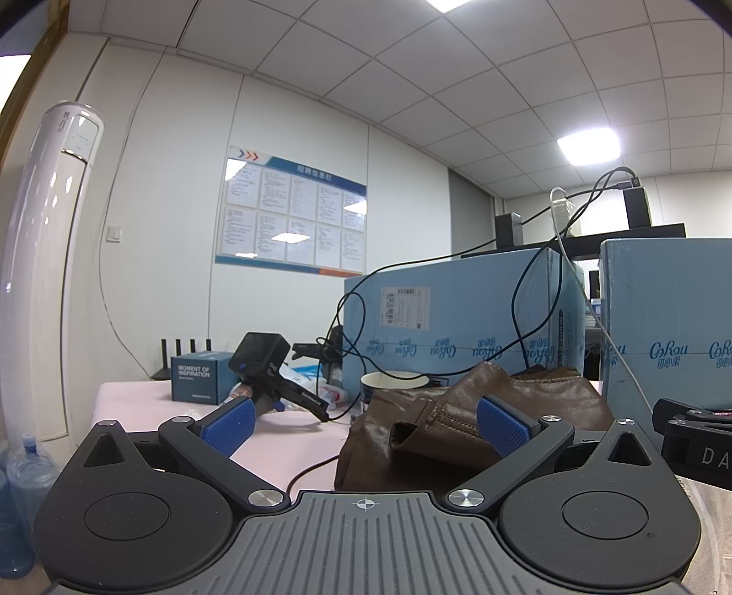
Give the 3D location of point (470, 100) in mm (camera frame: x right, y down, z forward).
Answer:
(791, -1657, 2195)

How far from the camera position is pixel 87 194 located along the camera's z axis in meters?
1.29

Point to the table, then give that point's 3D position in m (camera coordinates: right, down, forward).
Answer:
[133,403], at (-0.458, 0.173, 0.531)

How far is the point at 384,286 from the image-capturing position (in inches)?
25.62

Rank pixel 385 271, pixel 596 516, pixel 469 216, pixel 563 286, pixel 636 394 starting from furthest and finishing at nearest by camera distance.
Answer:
pixel 469 216
pixel 385 271
pixel 563 286
pixel 636 394
pixel 596 516

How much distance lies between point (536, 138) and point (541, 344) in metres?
3.06

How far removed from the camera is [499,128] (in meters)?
2.54

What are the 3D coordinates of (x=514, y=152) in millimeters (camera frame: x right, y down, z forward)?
(1451, -1613, 2907)

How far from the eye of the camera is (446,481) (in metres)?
0.24

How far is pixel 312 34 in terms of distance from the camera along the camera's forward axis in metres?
1.54

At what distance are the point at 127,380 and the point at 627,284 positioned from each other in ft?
6.65

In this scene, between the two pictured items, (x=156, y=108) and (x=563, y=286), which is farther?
(x=156, y=108)

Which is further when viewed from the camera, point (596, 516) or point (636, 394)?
point (636, 394)

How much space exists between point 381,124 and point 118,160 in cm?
212.8

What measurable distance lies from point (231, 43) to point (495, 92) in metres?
1.89

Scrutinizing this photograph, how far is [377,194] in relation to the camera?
2.71 metres

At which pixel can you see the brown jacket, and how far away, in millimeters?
(457, 417), 241 millimeters

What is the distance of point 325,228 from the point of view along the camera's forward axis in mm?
2381

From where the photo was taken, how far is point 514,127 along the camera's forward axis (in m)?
2.47
